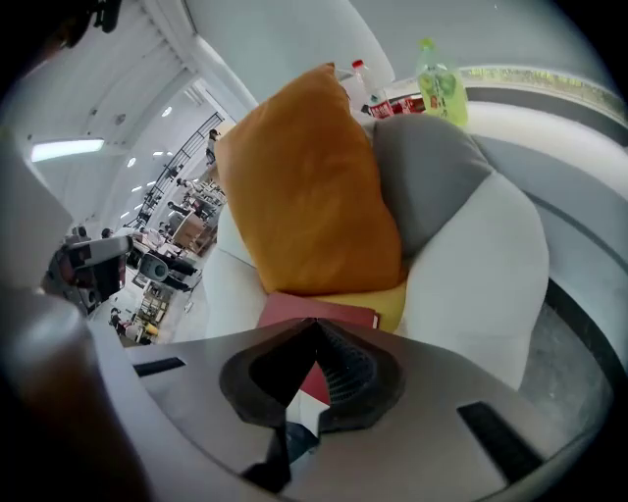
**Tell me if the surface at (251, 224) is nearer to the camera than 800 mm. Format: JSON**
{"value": true}

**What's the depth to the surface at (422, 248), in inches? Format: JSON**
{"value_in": 11}

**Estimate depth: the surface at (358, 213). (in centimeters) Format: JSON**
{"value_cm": 27}

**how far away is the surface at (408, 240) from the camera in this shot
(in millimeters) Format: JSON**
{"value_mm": 298}

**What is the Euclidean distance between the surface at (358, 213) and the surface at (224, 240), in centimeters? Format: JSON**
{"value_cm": 46}

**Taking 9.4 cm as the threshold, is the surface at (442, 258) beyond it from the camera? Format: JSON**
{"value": true}

